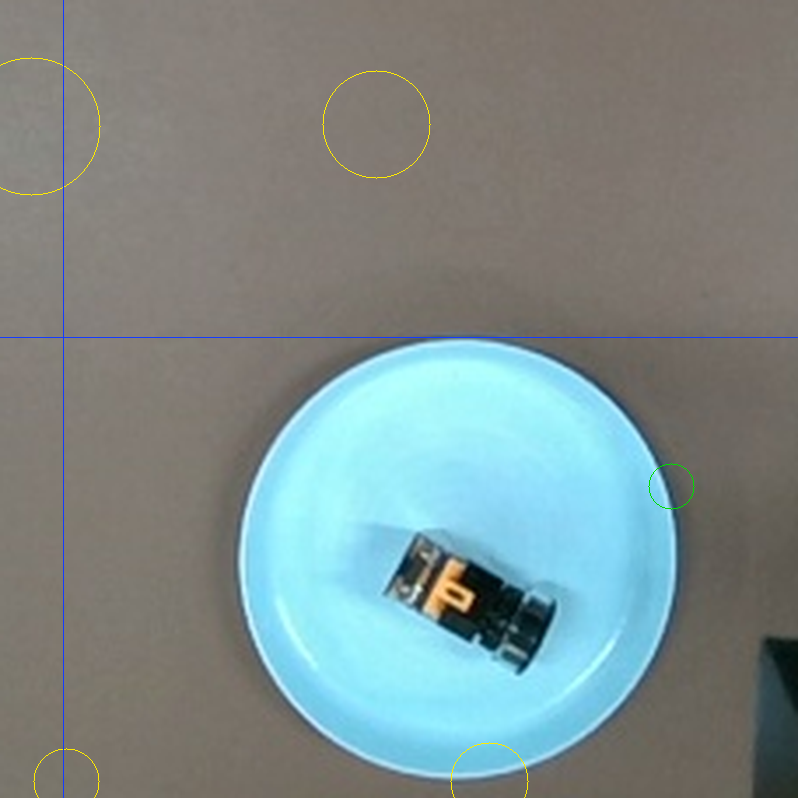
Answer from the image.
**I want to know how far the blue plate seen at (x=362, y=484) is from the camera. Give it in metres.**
Somewhere near 0.589 meters.

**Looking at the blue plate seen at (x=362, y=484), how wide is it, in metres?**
About 0.187 meters across.

